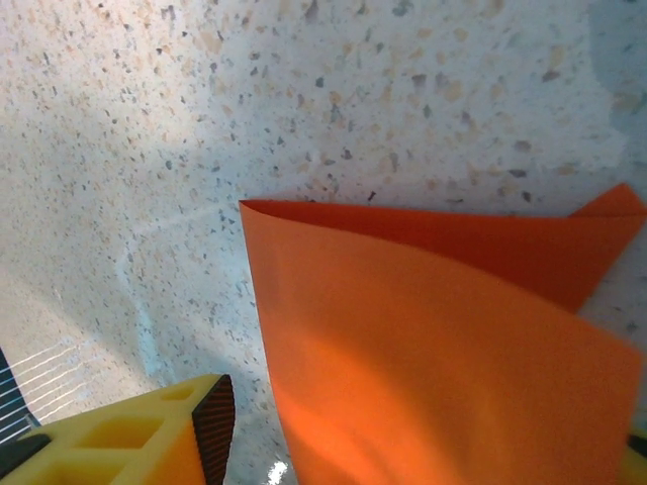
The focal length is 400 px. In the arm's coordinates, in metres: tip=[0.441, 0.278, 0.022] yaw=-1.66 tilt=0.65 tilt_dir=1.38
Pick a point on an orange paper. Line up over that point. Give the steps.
Orange paper: at (435, 345)
Where the gripper would land: (350, 374)
Offset right in the picture ≈ 0.021 m
Offset up in the picture ≈ 0.019 m
Picture right, in the arm's axes = (cos(yaw), sin(yaw)) = (cos(-1.66), sin(-1.66)) = (-0.089, -0.996)
Picture up, in the arm's axes = (-sin(yaw), cos(yaw)) = (0.996, -0.089)
Move = offset right × picture right + offset up × picture up = 0.021 × (-0.089, -0.996) + 0.019 × (0.996, -0.089) = (0.017, -0.023) m
Target = tip + move = (0.441, 0.278) + (0.017, -0.023) = (0.458, 0.255) m
Length of the move = √(0.017² + (-0.023)²) = 0.029 m
Lined up to begin with (within 0.02 m)? 0.029 ≥ 0.02, so no
